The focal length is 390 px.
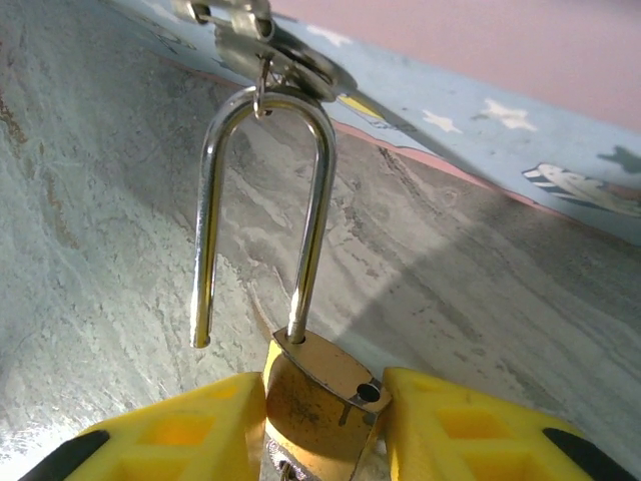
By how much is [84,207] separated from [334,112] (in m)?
0.104

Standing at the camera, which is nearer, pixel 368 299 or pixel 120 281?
pixel 368 299

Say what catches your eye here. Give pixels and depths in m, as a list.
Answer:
- small brass padlock [321, 402]: 0.080 m

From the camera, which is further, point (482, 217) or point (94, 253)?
point (94, 253)

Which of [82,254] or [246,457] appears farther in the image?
[82,254]

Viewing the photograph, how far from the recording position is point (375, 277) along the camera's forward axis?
3.84 inches

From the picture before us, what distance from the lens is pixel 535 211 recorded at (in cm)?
8.5

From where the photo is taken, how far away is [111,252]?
0.133m

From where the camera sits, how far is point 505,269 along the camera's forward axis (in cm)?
8.7

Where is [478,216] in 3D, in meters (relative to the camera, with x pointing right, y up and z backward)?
(0.036, 0.005, -0.089)

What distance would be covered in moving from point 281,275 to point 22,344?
0.116 meters

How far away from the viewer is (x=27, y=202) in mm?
153

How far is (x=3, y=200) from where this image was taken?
0.159 metres

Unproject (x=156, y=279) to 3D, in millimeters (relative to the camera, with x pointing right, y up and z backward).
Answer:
(-53, -13, -125)

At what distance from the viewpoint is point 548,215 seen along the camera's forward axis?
8.4 centimetres

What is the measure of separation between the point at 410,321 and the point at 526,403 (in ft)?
0.097

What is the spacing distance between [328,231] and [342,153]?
2.1 cm

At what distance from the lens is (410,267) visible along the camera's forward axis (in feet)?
0.310
